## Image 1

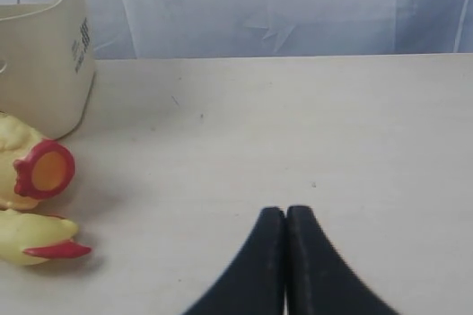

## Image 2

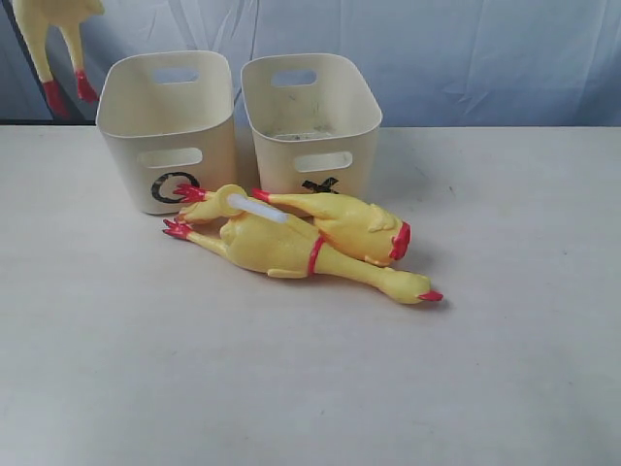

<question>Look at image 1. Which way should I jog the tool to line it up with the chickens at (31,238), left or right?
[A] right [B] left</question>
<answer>B</answer>
